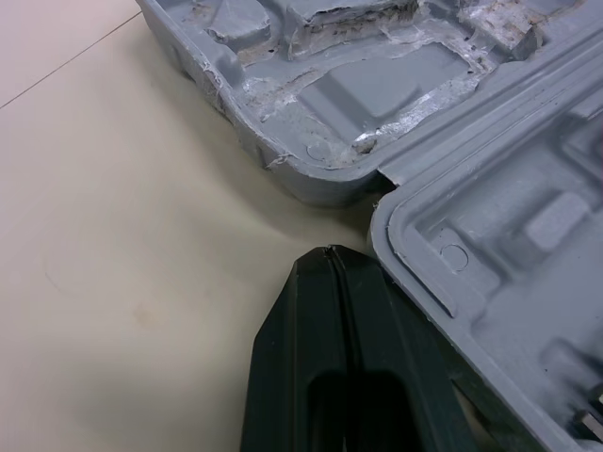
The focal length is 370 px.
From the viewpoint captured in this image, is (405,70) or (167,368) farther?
(405,70)

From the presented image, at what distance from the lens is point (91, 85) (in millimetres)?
139

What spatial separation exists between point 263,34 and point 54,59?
0.086m

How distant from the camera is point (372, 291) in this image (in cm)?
7.1

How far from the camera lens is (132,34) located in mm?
154

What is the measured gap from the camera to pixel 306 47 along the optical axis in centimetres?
13.2

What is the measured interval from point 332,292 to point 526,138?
74 mm

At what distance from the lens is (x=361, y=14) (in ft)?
0.430

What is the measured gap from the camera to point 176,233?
10.8 cm

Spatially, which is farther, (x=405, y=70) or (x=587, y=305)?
(x=405, y=70)

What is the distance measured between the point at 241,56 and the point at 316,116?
0.037m

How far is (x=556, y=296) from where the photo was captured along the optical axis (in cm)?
9.1

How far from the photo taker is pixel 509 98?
106mm

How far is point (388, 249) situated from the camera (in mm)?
80

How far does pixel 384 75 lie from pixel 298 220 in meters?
0.062

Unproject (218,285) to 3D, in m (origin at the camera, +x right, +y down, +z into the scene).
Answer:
(-0.023, 0.016, 0.101)

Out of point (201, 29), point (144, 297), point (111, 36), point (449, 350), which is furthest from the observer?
point (111, 36)

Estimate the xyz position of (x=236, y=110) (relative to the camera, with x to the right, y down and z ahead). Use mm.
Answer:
(-18, -32, 100)

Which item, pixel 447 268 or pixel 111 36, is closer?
pixel 447 268

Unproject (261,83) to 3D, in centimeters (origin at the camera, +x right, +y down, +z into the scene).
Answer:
(-1.4, -5.1, 13.0)

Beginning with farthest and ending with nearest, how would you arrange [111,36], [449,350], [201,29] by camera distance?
[111,36] → [201,29] → [449,350]

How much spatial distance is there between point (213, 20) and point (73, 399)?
12.5 centimetres

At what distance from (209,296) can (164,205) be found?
0.108ft
